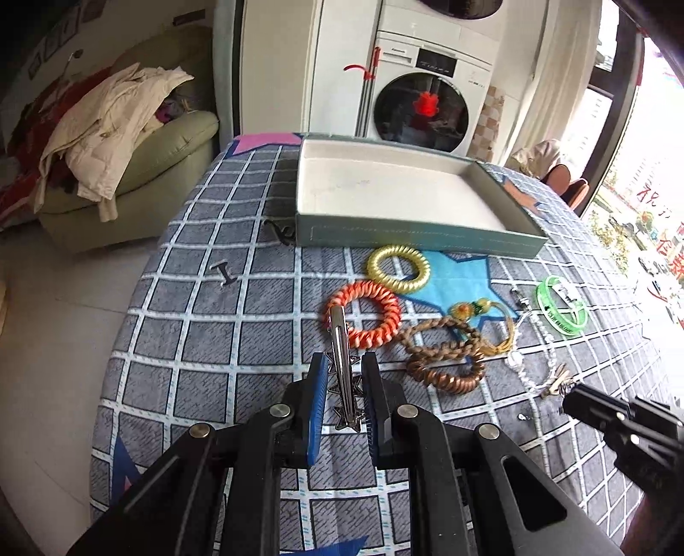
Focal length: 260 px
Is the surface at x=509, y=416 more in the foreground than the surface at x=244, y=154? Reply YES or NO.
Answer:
YES
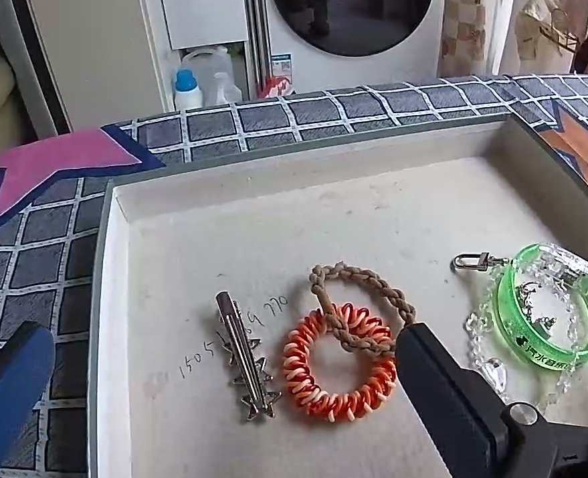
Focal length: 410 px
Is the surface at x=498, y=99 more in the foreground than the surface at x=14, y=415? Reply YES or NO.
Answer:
NO
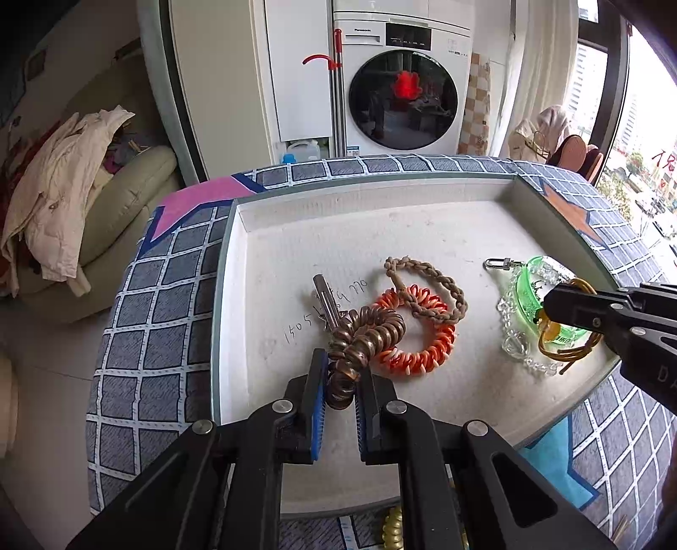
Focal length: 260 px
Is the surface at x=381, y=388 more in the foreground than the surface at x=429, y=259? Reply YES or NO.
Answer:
YES
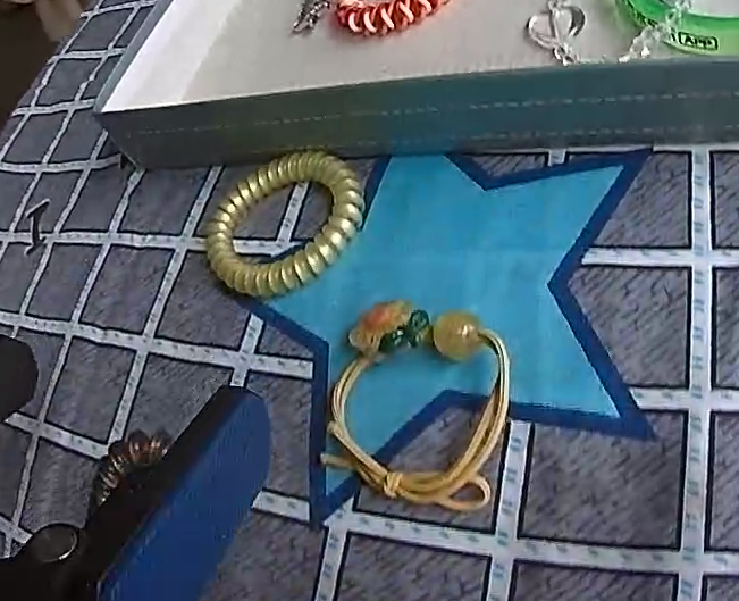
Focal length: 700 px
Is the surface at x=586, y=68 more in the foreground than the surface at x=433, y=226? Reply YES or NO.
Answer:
YES
